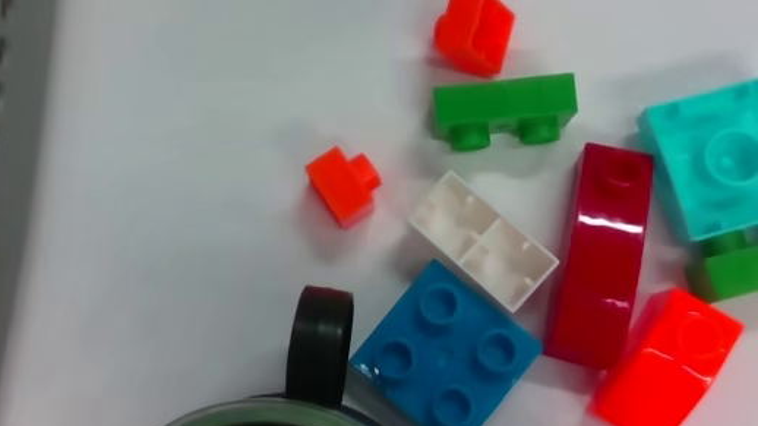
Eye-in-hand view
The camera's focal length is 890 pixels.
If a sheet slid horizontally across the camera's lens and covered the dark red block at (x=593, y=300) before the blue block at (x=444, y=356), which side did it come in from, left or right? Answer: Right
To centre the green block at (x=528, y=107) in the photo, should the green block at (x=528, y=107) be slid left or right, as seen from the camera? Answer: Left
If you read the image row by row starting at the top edge, which of the dark red block at (x=593, y=300) or the green block at (x=528, y=107) comes up first? Answer: The green block
If I crop a thin strip at a time from the right side, which of the black handle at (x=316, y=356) or the green block at (x=528, y=107) stays in the picture longer? Answer: The black handle
Packing a shelf left to right in the order shown in the photo, does the blue block at (x=444, y=356) go in before or after the black handle? Answer: After
For someone being photographed and looking back at this camera, is the dark red block at (x=593, y=300) on their left or right? Answer: Left
